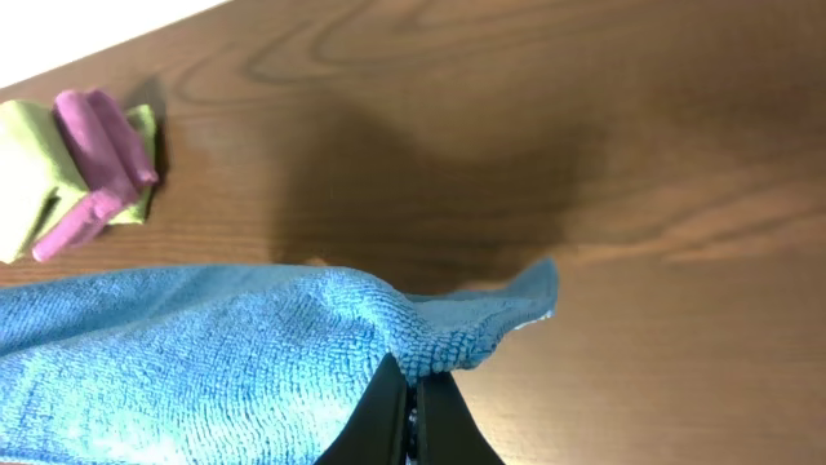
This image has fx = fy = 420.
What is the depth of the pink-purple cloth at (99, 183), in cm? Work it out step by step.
Actual size ≈ 17.0 cm
Opposite edges: (91, 240), (112, 98)
Size in pixels = √((112 - 91)² + (240 - 98)²) = 144 px
Depth = focal length · actual size / size in pixels = 420 · 17.0 / 144 = 49.6 cm
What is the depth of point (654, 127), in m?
0.307
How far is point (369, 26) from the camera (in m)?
0.422
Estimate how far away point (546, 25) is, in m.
0.351
